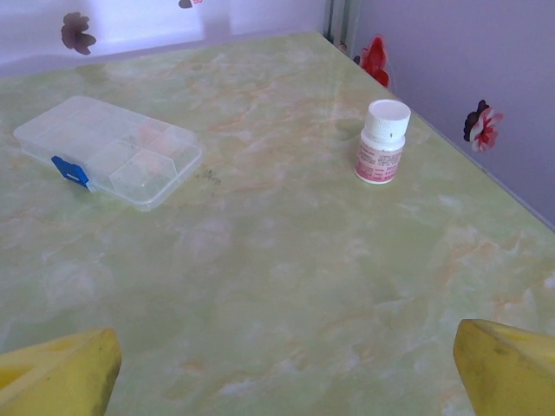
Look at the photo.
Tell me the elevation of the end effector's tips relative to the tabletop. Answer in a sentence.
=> The tool tip's height over the tabletop is 0.070 m.
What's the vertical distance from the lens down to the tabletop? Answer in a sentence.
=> The camera is 0.164 m above the tabletop.
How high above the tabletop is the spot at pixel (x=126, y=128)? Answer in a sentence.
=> Relative to the tabletop, the height of the spot at pixel (x=126, y=128) is 0.022 m.
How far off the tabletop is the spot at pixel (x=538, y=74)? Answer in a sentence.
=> The spot at pixel (x=538, y=74) is 0.047 m above the tabletop.
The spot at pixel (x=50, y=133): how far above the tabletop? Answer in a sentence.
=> Relative to the tabletop, the height of the spot at pixel (x=50, y=133) is 0.021 m.
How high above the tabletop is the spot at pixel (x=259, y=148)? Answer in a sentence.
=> The spot at pixel (x=259, y=148) is 0.000 m above the tabletop.
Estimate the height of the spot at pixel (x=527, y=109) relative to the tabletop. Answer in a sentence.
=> The spot at pixel (x=527, y=109) is 0.022 m above the tabletop.
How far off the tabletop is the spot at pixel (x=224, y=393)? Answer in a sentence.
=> Relative to the tabletop, the height of the spot at pixel (x=224, y=393) is 0.000 m.
